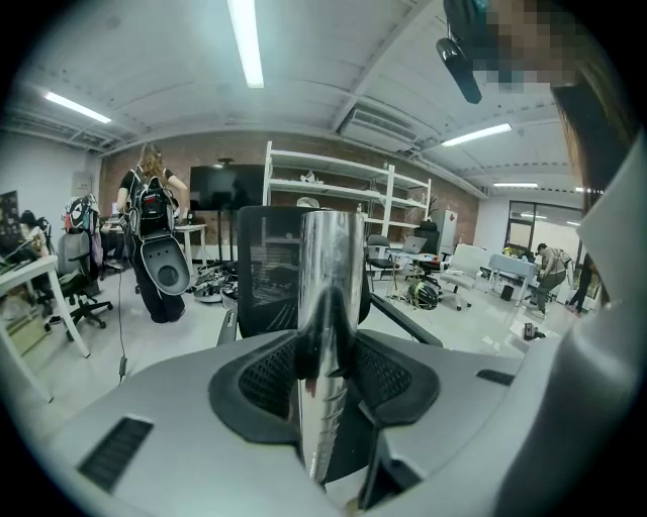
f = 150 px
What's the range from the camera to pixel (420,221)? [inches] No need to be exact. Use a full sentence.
Measured from the camera, pixel (420,221) is 144 inches away.
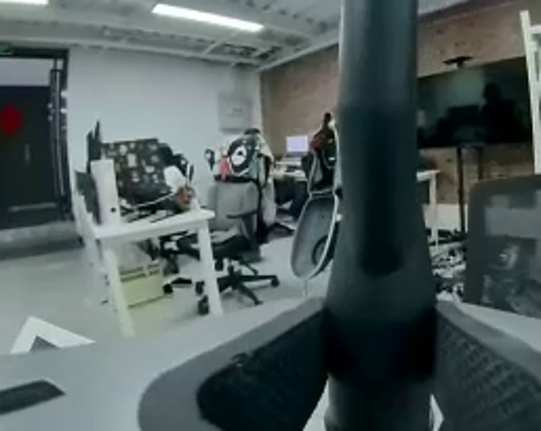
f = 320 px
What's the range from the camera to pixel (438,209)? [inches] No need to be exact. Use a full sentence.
Measured from the camera, pixel (438,209) is 125 inches away.
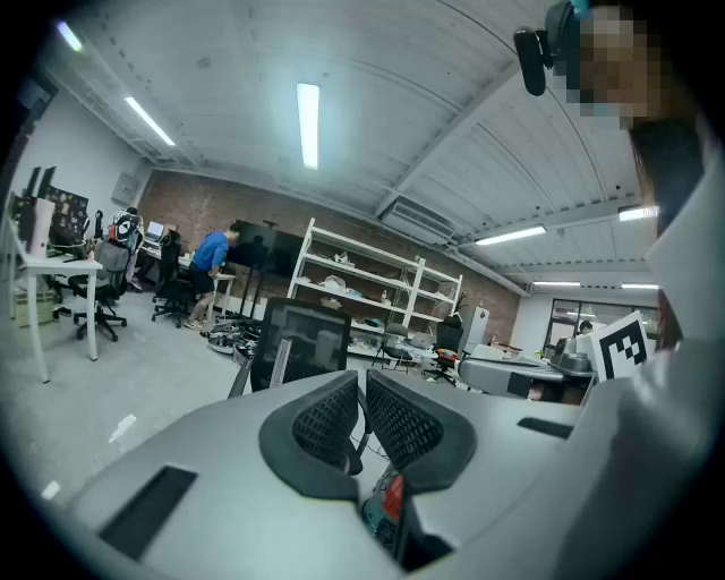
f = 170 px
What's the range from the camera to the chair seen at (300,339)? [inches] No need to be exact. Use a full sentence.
Measured from the camera, the chair seen at (300,339) is 35 inches away.
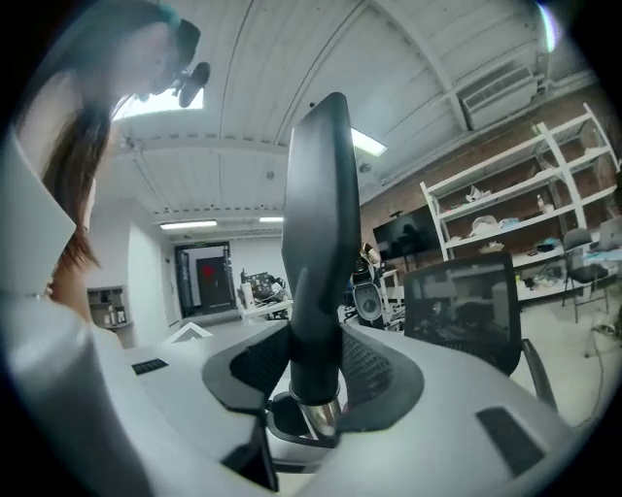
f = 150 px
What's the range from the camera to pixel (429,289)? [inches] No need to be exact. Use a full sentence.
Measured from the camera, pixel (429,289) is 22 inches away.
